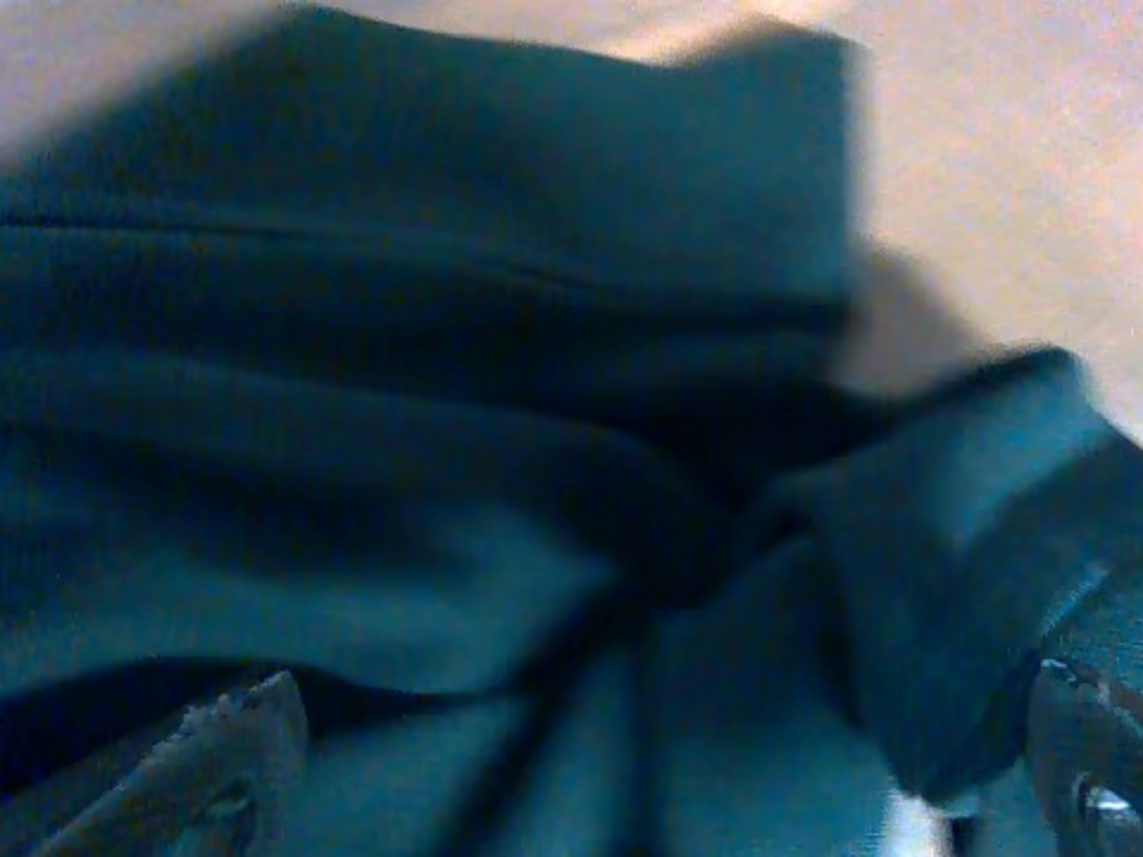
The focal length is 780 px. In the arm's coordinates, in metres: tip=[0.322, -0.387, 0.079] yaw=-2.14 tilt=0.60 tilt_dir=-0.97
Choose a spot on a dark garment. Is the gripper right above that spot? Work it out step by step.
Dark garment: at (377, 420)
Where the gripper would land: (565, 608)
Error right in the picture: about -0.042 m
Error up in the picture: about 0.041 m
Picture right, in the arm's axes = (cos(yaw), sin(yaw)) = (cos(-2.14), sin(-2.14)) = (-0.539, -0.842)
Picture up, in the arm's axes = (-sin(yaw), cos(yaw)) = (0.842, -0.539)
Move = error right * picture right + error up * picture up = -0.042 * (-0.539, -0.842) + 0.041 * (0.842, -0.539) = (0.057, 0.013) m
New position = tip + move = (0.322, -0.387) + (0.057, 0.013) = (0.379, -0.374) m
Distance to move = sqrt(0.057^2 + 0.013^2) = 0.058 m
Lined up (within 0.02 m)? 0.058 >= 0.02, so no
